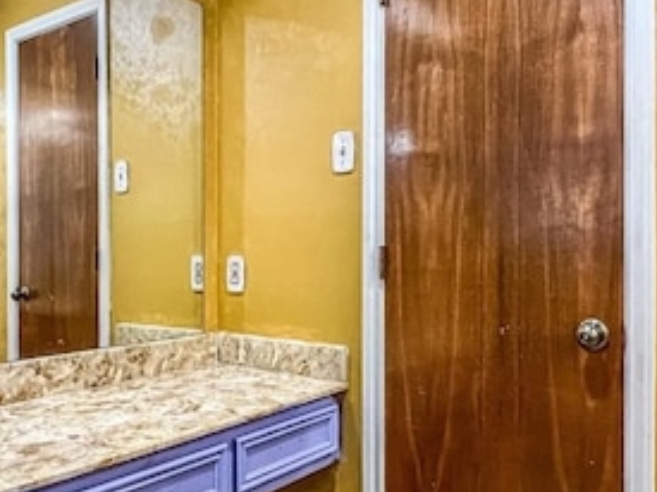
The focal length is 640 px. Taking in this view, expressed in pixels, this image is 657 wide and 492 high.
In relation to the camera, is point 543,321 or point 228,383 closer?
point 543,321

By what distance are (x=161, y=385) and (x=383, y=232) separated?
0.80 meters

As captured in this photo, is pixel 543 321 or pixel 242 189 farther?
pixel 242 189

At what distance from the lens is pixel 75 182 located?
1.95 metres

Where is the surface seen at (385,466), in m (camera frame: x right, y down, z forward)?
(0.17, 0.65, 1.83)

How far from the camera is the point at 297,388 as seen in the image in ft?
6.06

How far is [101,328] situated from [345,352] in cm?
74

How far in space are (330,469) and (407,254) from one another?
0.73 metres

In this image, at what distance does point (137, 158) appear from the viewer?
2078mm

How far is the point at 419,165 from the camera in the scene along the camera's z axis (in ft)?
5.76

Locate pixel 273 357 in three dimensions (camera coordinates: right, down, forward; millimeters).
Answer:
(-169, 367, 2083)

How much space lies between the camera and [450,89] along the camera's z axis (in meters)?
1.70

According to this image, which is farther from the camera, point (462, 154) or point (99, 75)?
point (99, 75)

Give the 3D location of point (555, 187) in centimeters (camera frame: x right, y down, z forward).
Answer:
(56, -14, 152)

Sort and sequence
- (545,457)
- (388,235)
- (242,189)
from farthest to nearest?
(242,189) → (388,235) → (545,457)

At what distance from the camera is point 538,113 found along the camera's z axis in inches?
60.9

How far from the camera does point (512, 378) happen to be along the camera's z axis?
1576 mm

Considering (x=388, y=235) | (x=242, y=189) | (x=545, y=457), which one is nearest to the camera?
(x=545, y=457)

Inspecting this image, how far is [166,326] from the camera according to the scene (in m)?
2.10

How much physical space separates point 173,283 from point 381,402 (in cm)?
80

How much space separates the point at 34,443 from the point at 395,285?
965 mm

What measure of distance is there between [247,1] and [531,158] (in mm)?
1159

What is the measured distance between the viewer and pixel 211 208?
7.32 feet
